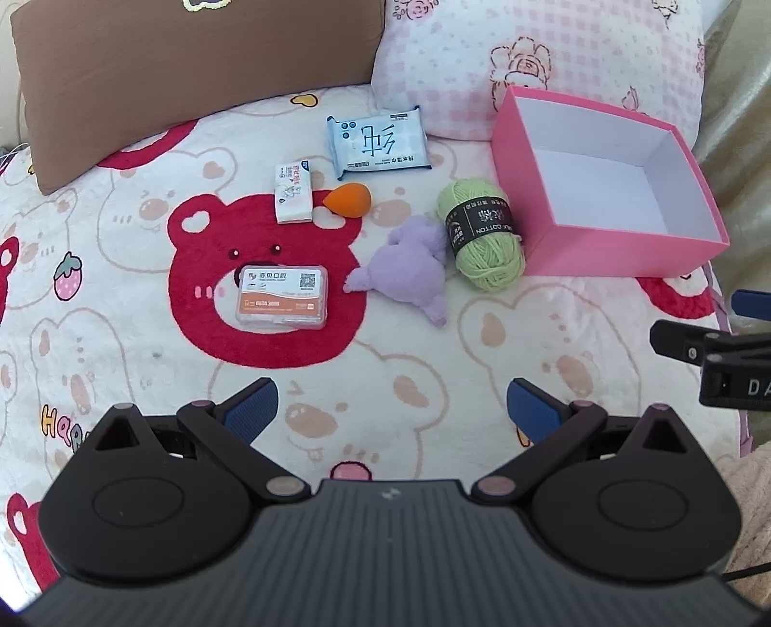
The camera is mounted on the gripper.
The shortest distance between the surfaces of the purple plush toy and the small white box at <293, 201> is 8.3 centimeters.
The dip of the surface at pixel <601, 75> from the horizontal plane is 50°.
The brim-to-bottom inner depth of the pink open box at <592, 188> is 10.2 centimeters.
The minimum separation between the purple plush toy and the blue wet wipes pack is 8.1 centimeters.
